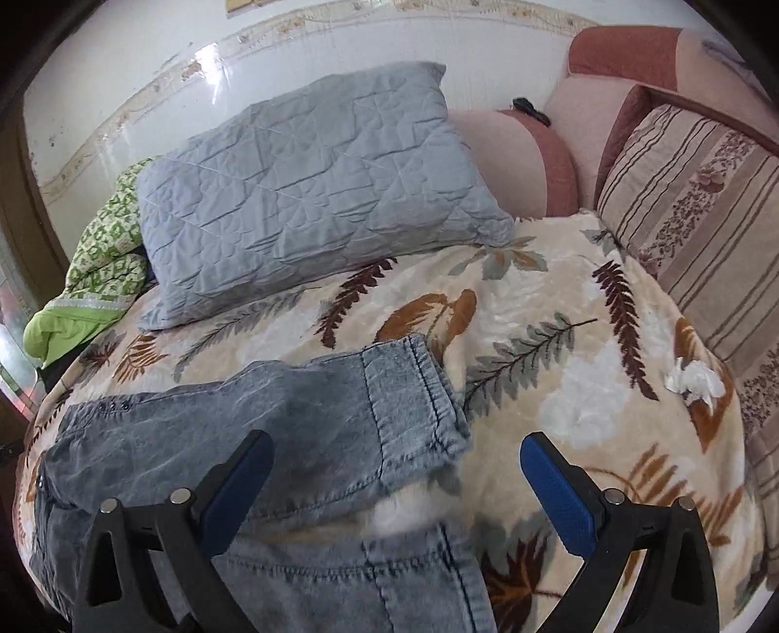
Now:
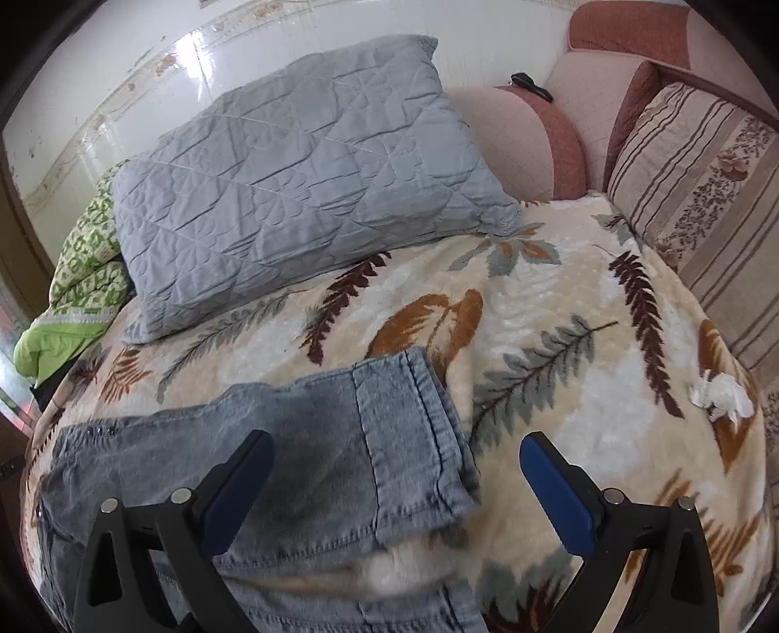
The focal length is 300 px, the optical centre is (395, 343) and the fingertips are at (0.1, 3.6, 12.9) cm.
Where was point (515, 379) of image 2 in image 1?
[503, 362]
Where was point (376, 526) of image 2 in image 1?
[381, 473]
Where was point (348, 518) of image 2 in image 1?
[355, 473]
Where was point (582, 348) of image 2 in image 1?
[563, 339]
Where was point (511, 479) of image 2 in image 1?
[499, 443]
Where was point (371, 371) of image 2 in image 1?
[379, 352]
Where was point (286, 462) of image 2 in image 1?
[301, 425]
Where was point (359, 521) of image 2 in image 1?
[364, 473]
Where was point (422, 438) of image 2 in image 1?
[422, 404]
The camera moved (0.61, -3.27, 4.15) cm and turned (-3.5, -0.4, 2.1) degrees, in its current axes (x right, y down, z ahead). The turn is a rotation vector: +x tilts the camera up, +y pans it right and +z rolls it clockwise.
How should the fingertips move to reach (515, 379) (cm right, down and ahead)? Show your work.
In image 1: (503, 362)
Lens distortion: small
Without the rotation = (503, 362) rotated by (3.5, 0.4, -2.1) degrees = (505, 340)
Shift in y = 340 − 379 = -39 px
Pixels from centre = 340 − 343 = -3 px
Depth = (focal length × move down − pixels from centre × move ahead) ÷ shift = (300 × (-3.27) − (-3) × 4.15) ÷ (-39) = (-981 − (-12.45)) ÷ (-39) = -968.55 ÷ (-39) = 24.8 cm
Right of the camera ≈ 10.6 cm
Down from the camera ≈ 3.1 cm
From the fingertips = (right, down, depth) − fingertips = (10.6, 3.1, 24.8) − (0.1, 3.6, 12.9) = (10.5, -0.5, 11.9) cm
Would closing now pinch that exact spot? no
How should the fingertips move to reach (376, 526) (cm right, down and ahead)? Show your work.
In image 1: (381, 473)
Lens distortion: too large to triangulate
Depth ≈ 15.9 cm
Right of the camera ≈ -1.1 cm
Down from the camera ≈ 11.2 cm
From the fingertips = (right, down, depth) − fingertips = (-1.1, 11.2, 15.9) − (0.1, 3.6, 12.9) = (-1.2, 7.6, 3.0) cm
Would closing now pinch that exact spot? no
